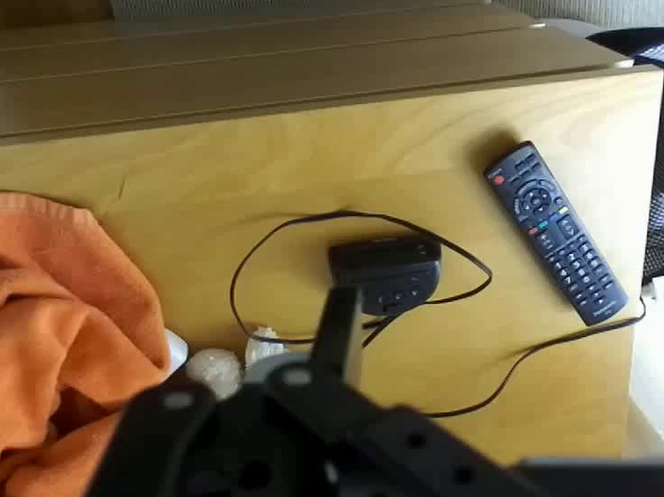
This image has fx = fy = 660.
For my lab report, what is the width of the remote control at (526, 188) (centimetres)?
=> 4.9
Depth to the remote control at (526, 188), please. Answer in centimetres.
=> 57.6
